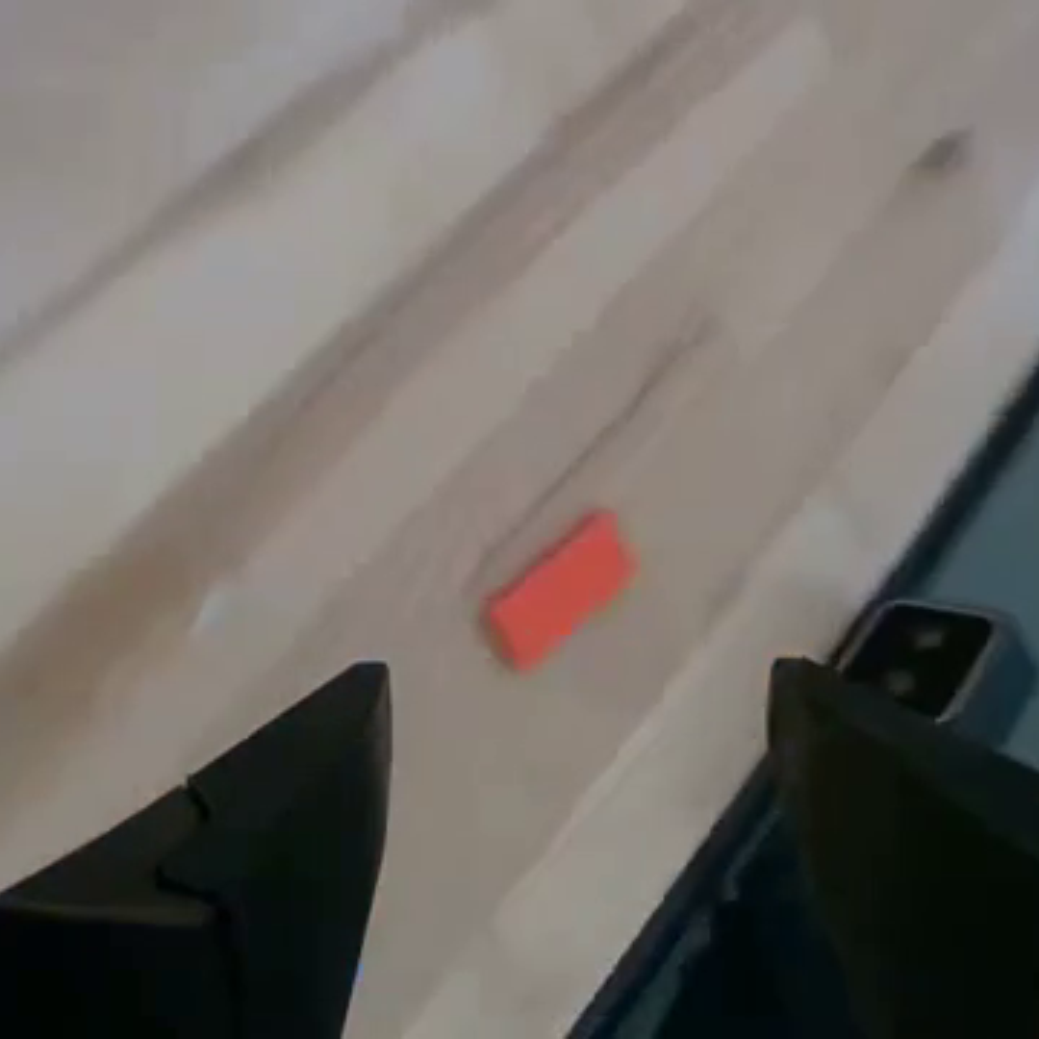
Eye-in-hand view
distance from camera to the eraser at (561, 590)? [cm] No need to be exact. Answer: approximately 25 cm
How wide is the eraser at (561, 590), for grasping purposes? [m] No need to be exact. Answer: approximately 0.02 m
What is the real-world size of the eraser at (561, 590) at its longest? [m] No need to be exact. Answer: approximately 0.05 m
